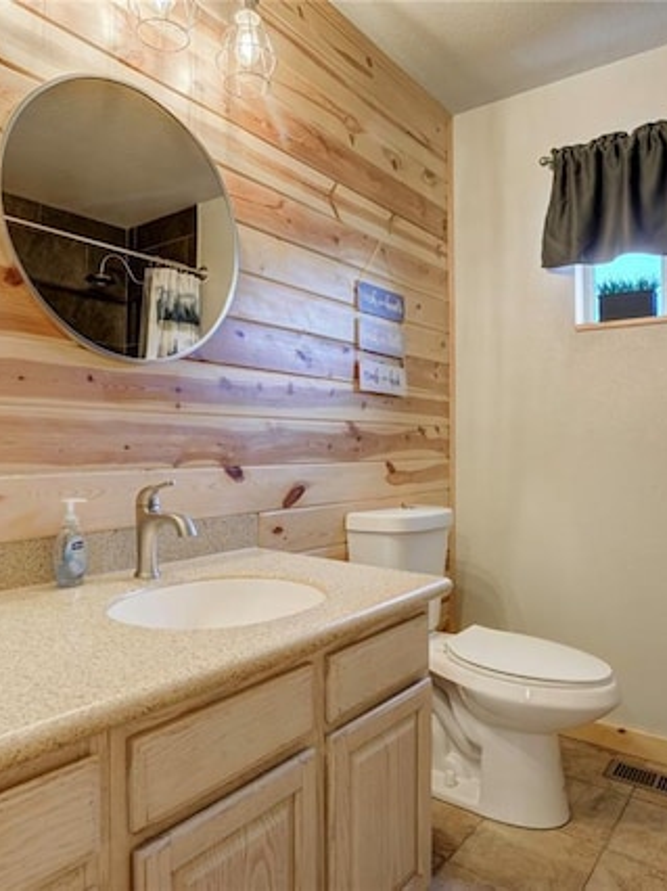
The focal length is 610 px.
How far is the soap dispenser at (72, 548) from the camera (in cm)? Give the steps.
Edges: (70, 497), (70, 587)
Physical size ≈ 17.4 cm
Size in pixels = 587 − 497 = 90 px
Distance = focal length × physical size ÷ size in pixels = 610 × 17.4 ÷ 90 = 117.9 cm
